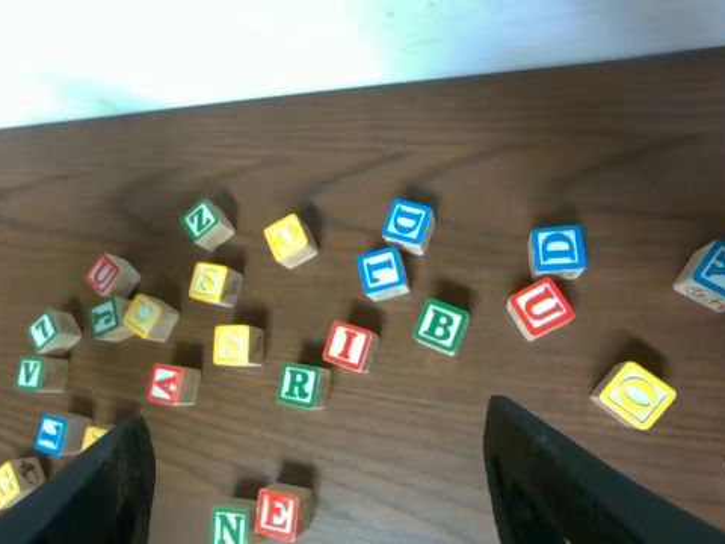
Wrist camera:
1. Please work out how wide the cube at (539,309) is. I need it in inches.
Probably around 1.3 inches.
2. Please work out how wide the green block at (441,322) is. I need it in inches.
Probably around 1.2 inches.
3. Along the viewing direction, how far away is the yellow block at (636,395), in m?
Its depth is about 0.287 meters.
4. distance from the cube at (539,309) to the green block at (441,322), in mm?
It's about 62 millimeters.
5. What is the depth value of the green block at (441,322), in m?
Approximately 0.334 meters.
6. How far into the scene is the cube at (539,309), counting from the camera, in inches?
Close to 12.4 inches.
